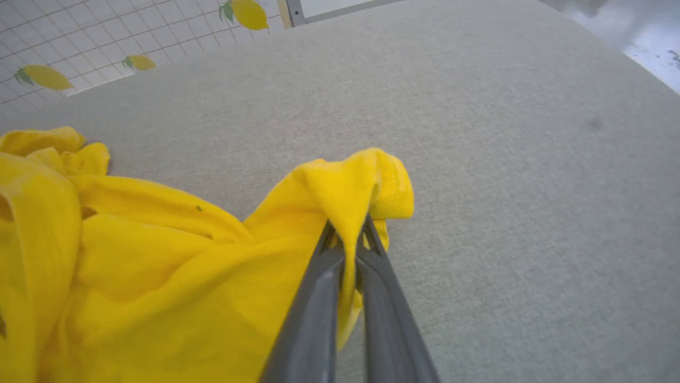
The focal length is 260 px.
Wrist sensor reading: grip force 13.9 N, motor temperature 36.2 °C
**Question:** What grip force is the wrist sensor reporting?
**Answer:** The wrist sensor reports a grip force of 13.9 N.

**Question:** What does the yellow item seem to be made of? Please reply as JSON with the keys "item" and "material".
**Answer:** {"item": "yellow item", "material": "fabric"}

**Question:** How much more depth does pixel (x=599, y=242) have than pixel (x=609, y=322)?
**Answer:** About 0.020 m.

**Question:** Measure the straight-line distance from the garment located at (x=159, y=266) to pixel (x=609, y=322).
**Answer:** About 0.246 m.

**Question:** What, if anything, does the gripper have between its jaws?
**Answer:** The gripper is pinching a bit of yellow cloth.

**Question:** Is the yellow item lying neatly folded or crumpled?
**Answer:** Crumpled and bunched up

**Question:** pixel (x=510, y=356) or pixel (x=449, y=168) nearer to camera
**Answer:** Pixel (x=510, y=356).

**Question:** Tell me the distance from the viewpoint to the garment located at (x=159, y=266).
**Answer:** About 0.142 m.

